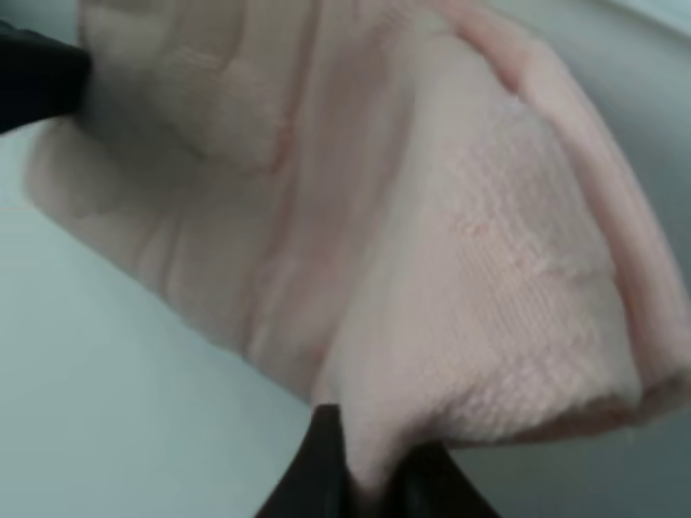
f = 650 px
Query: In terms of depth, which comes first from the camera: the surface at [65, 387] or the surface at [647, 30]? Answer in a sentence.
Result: Looking at the surface at [65, 387] and the surface at [647, 30], the camera sits closer to the surface at [647, 30].
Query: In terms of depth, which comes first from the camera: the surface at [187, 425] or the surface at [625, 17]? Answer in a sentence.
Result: Looking at the surface at [187, 425] and the surface at [625, 17], the camera sits closer to the surface at [625, 17].
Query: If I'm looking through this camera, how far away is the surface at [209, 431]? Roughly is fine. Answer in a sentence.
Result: Measured from the camera, the surface at [209, 431] is 9 inches away.
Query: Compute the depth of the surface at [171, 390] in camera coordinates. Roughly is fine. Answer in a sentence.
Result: The distance from the camera to the surface at [171, 390] is 9 inches.
